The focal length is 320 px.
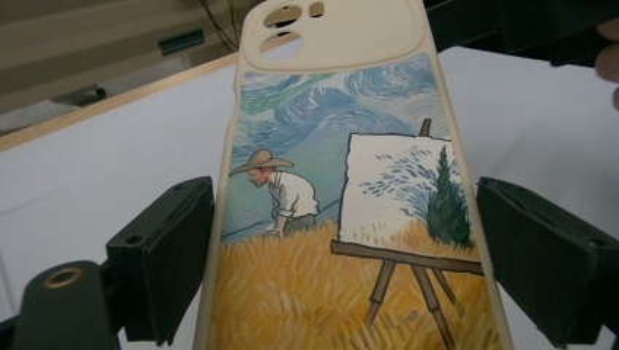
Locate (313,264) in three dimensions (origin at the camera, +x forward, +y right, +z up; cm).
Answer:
(7.8, 0.1, -2.2)

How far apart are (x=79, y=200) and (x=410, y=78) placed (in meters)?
0.277

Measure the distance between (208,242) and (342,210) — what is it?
0.121 feet

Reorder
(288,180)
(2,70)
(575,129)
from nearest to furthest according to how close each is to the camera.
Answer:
1. (288,180)
2. (575,129)
3. (2,70)

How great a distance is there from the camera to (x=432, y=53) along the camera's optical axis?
0.107 metres

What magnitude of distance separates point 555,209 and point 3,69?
4.991ft

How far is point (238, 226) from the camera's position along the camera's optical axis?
8.5cm

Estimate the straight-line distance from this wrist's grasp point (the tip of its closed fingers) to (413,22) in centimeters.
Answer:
7.2

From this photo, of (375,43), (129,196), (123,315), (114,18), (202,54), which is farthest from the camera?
(202,54)

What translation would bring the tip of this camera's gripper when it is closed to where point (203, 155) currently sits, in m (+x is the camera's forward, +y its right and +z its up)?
(0.183, -0.109, 0.026)

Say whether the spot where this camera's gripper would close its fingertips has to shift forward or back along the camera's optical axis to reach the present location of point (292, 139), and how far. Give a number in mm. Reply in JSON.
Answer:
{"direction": "back", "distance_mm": 18}

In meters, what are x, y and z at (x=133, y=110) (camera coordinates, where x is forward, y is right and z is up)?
(0.378, -0.212, 0.078)

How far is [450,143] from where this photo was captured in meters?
0.089

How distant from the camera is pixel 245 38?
0.424 feet

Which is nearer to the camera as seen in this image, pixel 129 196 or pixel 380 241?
pixel 380 241

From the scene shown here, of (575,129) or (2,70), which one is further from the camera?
(2,70)

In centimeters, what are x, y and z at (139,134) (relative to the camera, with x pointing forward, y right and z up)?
(33.3, -18.1, 4.2)

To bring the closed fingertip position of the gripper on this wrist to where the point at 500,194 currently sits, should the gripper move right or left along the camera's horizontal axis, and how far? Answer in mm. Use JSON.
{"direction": "right", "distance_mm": 38}

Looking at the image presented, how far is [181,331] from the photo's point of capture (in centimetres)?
16.9

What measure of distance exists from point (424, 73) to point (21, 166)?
37.3 cm

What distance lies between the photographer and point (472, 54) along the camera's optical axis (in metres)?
0.433

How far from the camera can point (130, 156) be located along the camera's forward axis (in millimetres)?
303

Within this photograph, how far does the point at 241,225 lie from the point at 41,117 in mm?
2007

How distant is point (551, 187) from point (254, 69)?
0.779 feet

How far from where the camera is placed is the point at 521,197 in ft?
0.253

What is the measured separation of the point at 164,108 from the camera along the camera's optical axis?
37.7cm

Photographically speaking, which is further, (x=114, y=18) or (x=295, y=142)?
(x=114, y=18)
